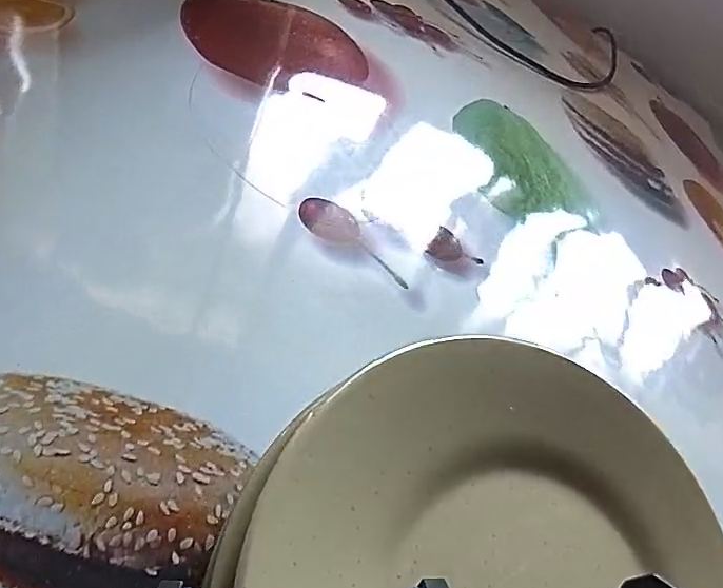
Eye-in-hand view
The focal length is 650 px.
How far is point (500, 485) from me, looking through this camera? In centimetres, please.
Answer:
From the lens, point (500, 485) is about 14.6 centimeters away.
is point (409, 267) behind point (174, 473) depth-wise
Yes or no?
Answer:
yes
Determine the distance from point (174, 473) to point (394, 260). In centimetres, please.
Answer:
Measured in 3D, the distance from point (174, 473) to point (394, 260) is 10.4 centimeters.
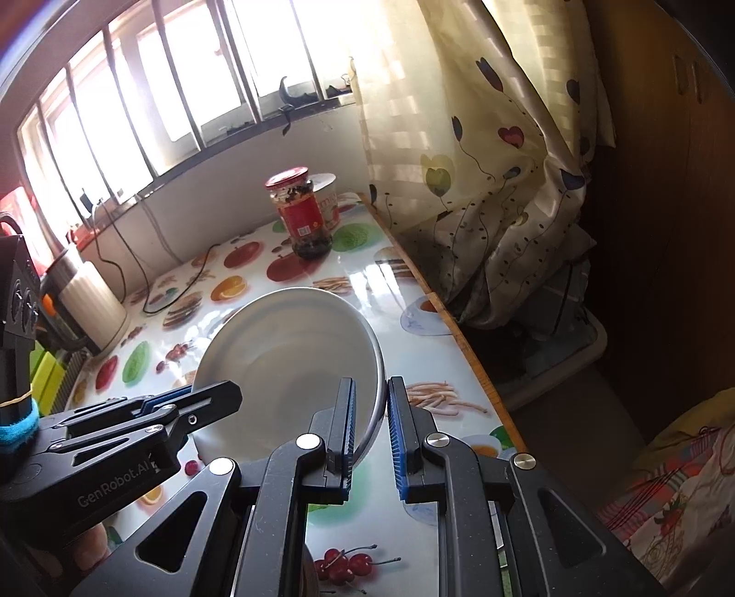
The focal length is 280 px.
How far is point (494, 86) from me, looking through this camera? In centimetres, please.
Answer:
From the lens, point (494, 86) is about 30.7 centimeters away.
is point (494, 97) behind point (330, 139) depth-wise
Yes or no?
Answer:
no
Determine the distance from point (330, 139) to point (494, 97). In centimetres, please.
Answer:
Measured in 3D, the distance from point (330, 139) to point (494, 97) is 34.8 centimeters.
